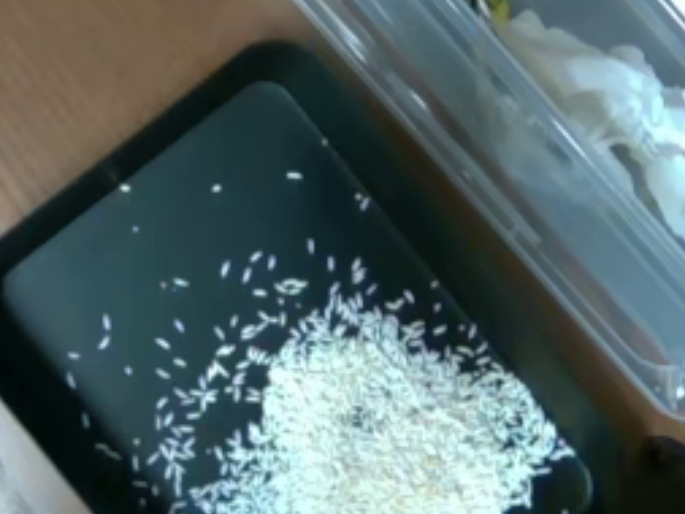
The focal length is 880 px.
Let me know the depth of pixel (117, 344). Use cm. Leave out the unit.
38.1
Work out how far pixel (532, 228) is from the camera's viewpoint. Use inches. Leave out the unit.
16.7
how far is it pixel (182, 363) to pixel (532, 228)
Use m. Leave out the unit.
0.173
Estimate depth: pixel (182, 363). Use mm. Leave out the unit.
388
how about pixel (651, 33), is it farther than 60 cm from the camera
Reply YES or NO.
NO.
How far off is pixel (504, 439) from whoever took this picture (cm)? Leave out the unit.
42.3
